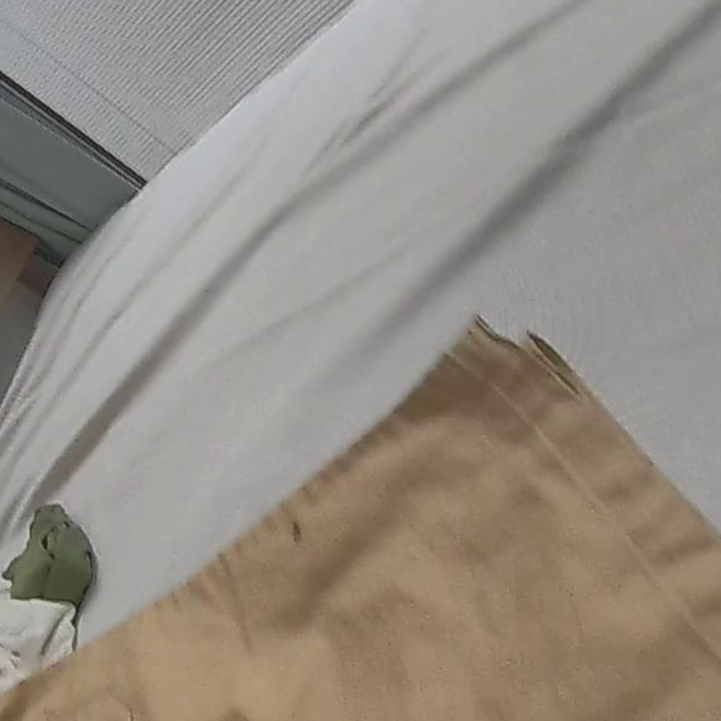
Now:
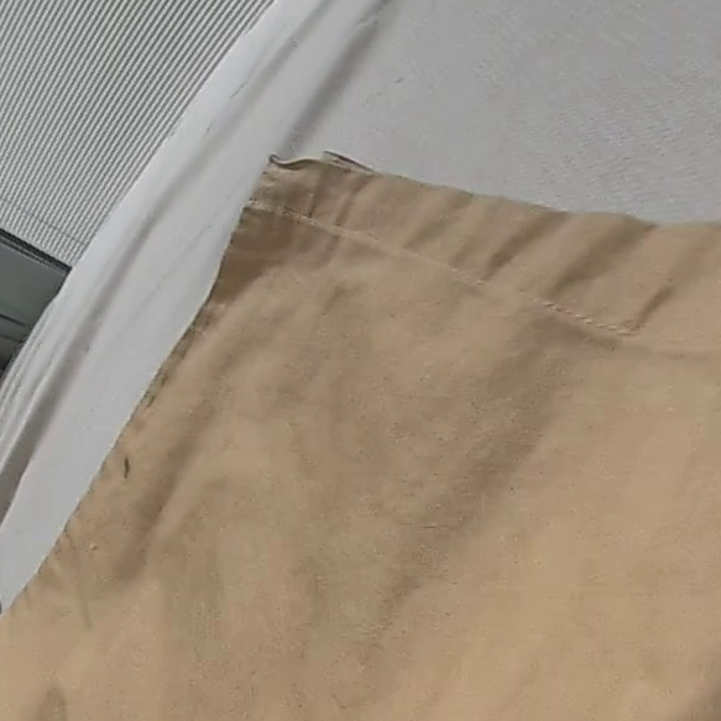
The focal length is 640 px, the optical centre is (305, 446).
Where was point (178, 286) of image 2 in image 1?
[328, 337]
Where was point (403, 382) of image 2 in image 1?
[582, 612]
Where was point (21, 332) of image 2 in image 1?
[81, 234]
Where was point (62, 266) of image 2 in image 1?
[134, 177]
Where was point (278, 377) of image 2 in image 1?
[464, 530]
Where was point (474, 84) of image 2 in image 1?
[666, 335]
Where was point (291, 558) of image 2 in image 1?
[480, 699]
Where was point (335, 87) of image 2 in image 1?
[516, 208]
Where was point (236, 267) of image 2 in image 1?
[426, 401]
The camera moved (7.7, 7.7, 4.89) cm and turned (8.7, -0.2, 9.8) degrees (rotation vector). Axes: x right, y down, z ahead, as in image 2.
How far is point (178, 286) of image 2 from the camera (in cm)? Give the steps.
Match in image 1: (328, 337)
Lens distortion: small
Corrected for the turn = (328, 337) rotated by (-8.7, 0.2, -9.8) degrees = (319, 432)
Disparity in y = 432 - 286 = 146 px
Pixels from centre = 432 - 446 = -14 px
Depth = (focal length * move down - pixels from centre * move ahead) / disparity = (640 * 7.7 - (-14) * 4.89) / 146 = (4928 - (-68.46)) / 146 = 4996.46 / 146 = 34.2 cm
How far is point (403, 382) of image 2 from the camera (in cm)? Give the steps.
Match in image 1: (582, 612)
Lens distortion: too large to triangulate
Depth by eye: about 13.0 cm
